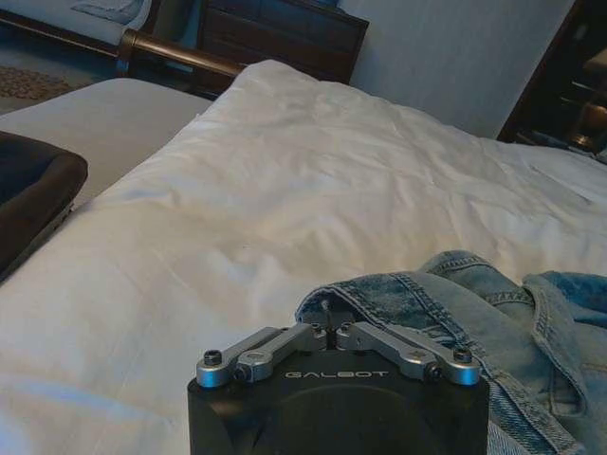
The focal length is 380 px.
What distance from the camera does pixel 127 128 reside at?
95.8 centimetres

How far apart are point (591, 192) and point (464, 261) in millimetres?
976

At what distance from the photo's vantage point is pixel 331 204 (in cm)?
50.1

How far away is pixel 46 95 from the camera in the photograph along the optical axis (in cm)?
208.7

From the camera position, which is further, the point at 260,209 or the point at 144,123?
the point at 144,123

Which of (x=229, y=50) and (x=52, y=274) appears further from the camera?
(x=229, y=50)

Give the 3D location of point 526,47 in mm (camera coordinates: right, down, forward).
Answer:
(1845, -1536, 3086)

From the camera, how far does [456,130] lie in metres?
1.453

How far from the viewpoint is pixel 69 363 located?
0.643ft

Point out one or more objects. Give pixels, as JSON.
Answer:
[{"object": "denim", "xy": [416, 294]}]

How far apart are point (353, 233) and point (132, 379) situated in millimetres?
312

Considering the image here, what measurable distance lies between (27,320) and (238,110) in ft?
1.961

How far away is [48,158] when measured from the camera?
1.084 feet

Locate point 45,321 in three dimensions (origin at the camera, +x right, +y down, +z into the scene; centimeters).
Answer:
(-14.7, 5.1, 20.9)

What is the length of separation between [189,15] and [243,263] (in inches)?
117.85

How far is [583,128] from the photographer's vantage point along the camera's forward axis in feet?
7.068

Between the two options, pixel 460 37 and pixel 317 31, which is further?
pixel 460 37

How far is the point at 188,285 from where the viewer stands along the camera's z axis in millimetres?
280
